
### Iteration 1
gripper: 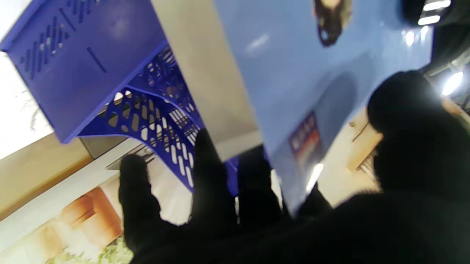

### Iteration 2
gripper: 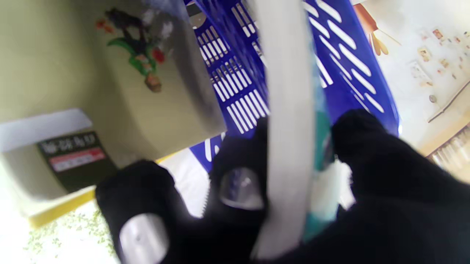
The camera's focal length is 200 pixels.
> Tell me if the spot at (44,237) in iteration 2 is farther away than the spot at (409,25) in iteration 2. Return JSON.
{"answer": false}
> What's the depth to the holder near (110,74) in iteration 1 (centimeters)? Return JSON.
{"answer_cm": 16.9}
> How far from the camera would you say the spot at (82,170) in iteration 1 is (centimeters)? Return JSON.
{"answer_cm": 50.4}
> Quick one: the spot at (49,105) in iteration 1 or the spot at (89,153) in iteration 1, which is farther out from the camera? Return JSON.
{"answer": "spot at (89,153) in iteration 1"}
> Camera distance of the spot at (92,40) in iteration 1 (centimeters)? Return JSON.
{"answer_cm": 17.3}
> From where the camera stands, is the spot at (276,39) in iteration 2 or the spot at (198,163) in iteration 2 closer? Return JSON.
{"answer": "spot at (276,39) in iteration 2"}
